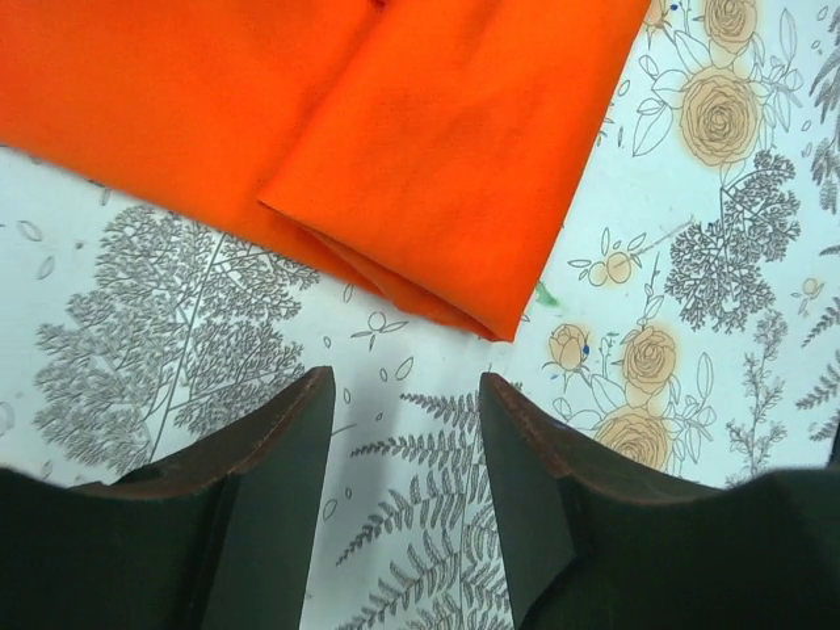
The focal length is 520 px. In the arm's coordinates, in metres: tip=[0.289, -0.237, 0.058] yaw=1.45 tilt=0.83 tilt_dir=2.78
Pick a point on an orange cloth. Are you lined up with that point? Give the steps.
Orange cloth: pixel (398, 145)
Where the gripper would land if lowered vertically: (377, 359)
Offset right in the image: about -0.001 m
Offset up in the image: about 0.067 m
Image right, in the arm's axes = (cos(yaw), sin(yaw)) = (cos(1.45), sin(1.45)) = (0.121, 0.993)
Image up, in the arm's axes = (-sin(yaw), cos(yaw)) = (-0.993, 0.121)
Move = offset right * image right + offset up * image up = -0.001 * (0.121, 0.993) + 0.067 * (-0.993, 0.121) = (-0.067, 0.007) m
Goal = tip + move = (0.289, -0.237) + (-0.067, 0.007) = (0.222, -0.230) m
Distance to move = sqrt((-0.067)^2 + 0.007^2) = 0.067 m
Lined up (within 0.02 m)? 0.067 >= 0.02, so no
